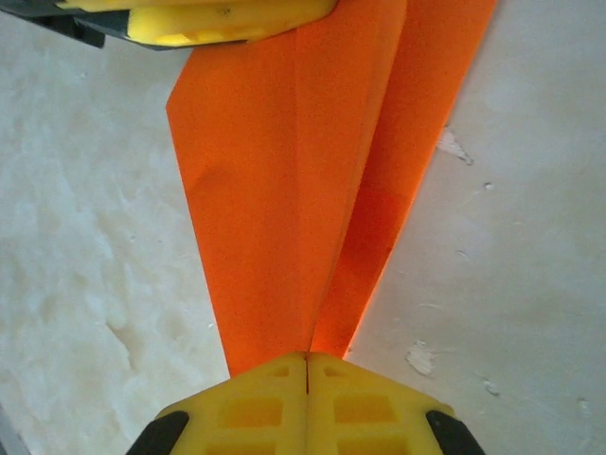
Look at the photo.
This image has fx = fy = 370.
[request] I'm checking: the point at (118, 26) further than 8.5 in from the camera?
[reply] No.
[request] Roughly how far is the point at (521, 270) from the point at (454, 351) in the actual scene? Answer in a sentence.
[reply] As the crow flies, the point at (521, 270) to the point at (454, 351) is 1.0 in.
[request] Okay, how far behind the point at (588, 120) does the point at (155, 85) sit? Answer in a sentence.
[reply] The depth of the point at (155, 85) exceeds that of the point at (588, 120) by 2.9 in.
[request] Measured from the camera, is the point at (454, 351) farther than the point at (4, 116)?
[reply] No.
